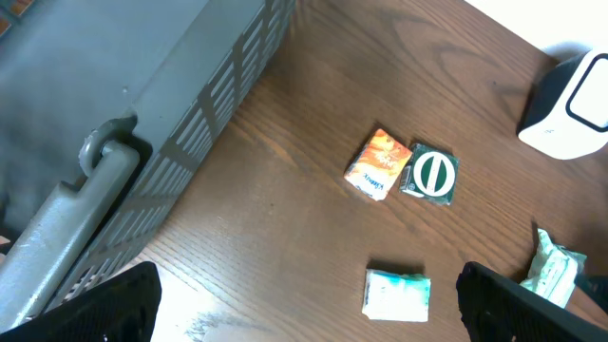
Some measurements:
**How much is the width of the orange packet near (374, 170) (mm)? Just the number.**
53

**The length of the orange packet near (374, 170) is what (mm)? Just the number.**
74

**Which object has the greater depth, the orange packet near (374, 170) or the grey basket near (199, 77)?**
orange packet

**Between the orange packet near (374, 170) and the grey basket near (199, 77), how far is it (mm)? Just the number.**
245

